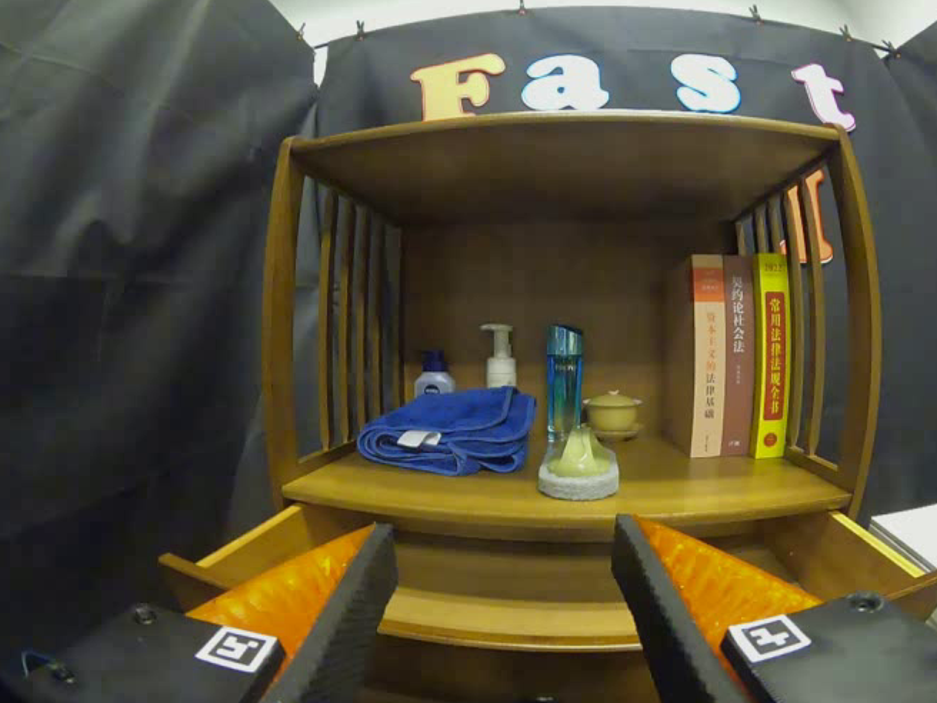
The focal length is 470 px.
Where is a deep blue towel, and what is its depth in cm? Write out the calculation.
Pixel: (480, 417)
Edge pixels: (357, 438), (531, 428)
Size in pixels = sqrt((531 - 357)^2 + (438 - 428)^2) = 174 px
True size: about 21.0 cm
Depth = focal length * true size / size in pixels = 470 * 21.0 / 174 = 56.7 cm
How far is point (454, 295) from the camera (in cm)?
77.9
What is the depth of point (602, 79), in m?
1.228
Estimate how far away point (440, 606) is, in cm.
41.9
